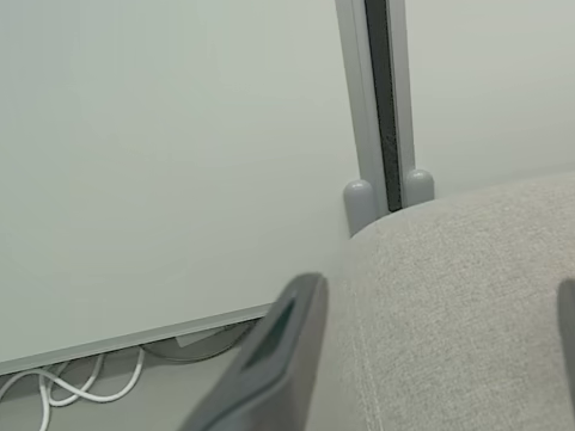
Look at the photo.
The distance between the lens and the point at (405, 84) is 700 mm.
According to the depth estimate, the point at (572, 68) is 695 mm from the camera.
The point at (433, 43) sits 679 mm from the camera.
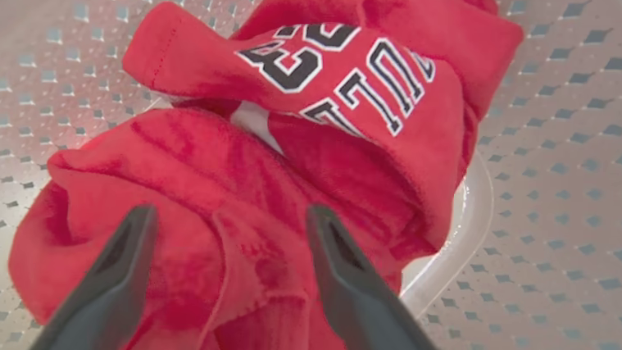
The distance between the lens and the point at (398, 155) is 134 mm.
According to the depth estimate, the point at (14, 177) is 159 mm from the camera.
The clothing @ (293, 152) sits 149 mm from the camera.
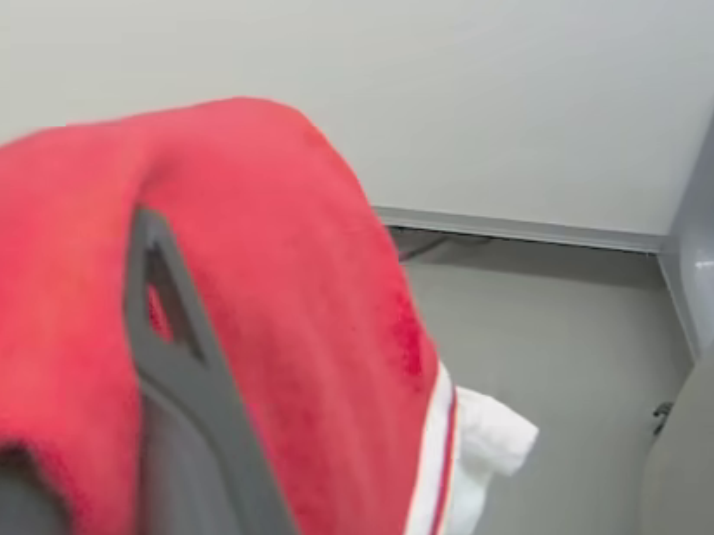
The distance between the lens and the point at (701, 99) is 695 mm.
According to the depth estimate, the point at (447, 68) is 683 mm from the camera.
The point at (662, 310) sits 837 mm from the camera.
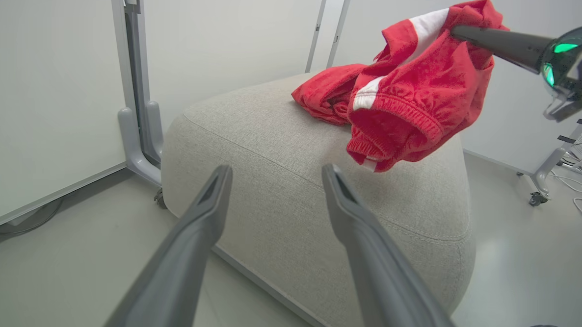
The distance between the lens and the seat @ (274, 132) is 392 mm.
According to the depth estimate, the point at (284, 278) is 392 mm from the camera.
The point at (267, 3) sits 916 mm from the camera.
